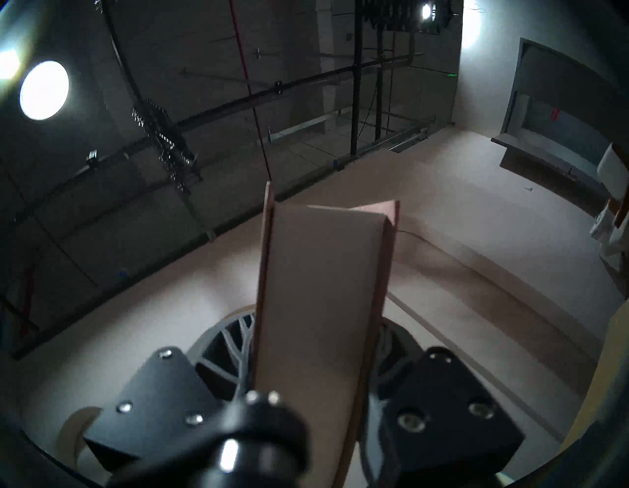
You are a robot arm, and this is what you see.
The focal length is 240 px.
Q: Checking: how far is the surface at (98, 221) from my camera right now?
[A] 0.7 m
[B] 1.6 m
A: B
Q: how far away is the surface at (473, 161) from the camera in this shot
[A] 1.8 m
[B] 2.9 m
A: B
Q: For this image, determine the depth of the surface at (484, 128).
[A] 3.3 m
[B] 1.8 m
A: A
